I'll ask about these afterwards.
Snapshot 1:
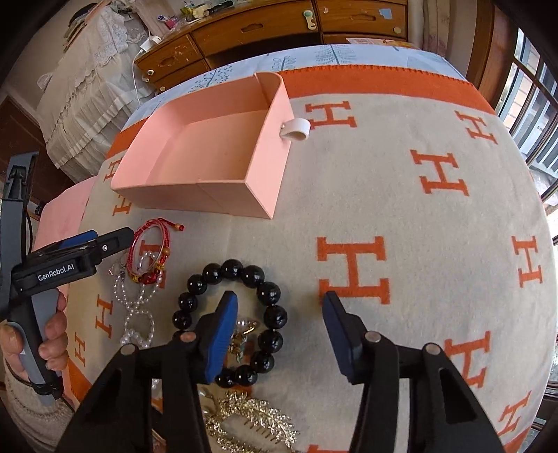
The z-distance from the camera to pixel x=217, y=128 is 20.9 cm.
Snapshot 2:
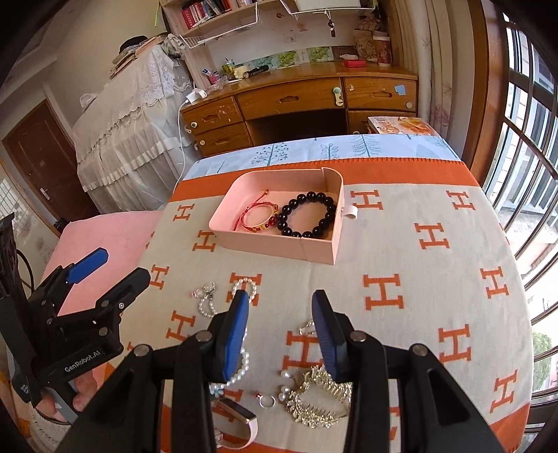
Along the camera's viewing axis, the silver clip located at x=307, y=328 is 22.0 cm out.
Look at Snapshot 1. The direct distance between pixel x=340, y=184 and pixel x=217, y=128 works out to 15.3 cm.
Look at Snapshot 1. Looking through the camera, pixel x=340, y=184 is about 15.0 cm away.
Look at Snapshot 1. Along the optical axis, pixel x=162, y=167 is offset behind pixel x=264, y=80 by 5.3 cm.
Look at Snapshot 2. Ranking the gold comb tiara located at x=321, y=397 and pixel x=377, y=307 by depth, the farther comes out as pixel x=377, y=307.
